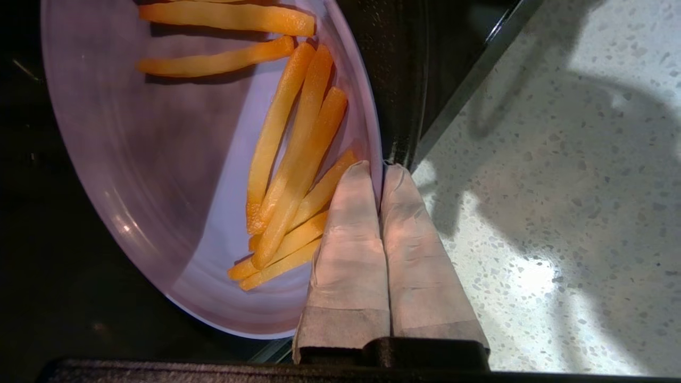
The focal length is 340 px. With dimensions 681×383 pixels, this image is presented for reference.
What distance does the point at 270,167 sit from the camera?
170mm

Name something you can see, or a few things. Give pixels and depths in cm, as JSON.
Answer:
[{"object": "yellow-orange sticks", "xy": [298, 160], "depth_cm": 15.4}]

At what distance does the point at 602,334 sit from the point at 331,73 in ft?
0.612

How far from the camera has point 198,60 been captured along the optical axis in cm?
18.0

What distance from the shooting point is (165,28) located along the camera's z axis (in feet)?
0.597

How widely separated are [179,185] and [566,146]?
21.5 cm

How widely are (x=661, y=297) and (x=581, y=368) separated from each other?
0.187ft

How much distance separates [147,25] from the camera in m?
0.182

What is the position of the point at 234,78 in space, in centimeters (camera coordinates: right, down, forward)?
(-5.7, -6.1, 18.2)

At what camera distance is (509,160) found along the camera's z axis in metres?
0.175

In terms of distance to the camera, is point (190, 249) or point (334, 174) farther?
point (190, 249)

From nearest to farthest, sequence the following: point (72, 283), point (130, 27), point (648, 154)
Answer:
1. point (648, 154)
2. point (130, 27)
3. point (72, 283)

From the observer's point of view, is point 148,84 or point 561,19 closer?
point 561,19

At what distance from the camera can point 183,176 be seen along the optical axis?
21.0cm

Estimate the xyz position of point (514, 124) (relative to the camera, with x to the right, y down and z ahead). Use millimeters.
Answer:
(86, -34, 168)

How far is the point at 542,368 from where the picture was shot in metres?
0.194

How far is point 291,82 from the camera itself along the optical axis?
15.6cm

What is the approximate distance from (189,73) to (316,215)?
0.351ft
